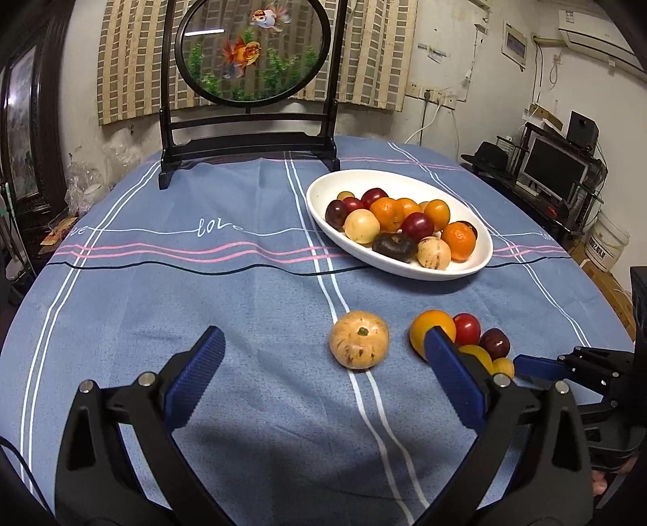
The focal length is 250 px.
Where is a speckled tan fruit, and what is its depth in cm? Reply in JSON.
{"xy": [359, 339], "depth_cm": 15.9}
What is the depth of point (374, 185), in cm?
39.2
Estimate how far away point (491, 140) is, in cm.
118.9
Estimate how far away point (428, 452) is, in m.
0.115
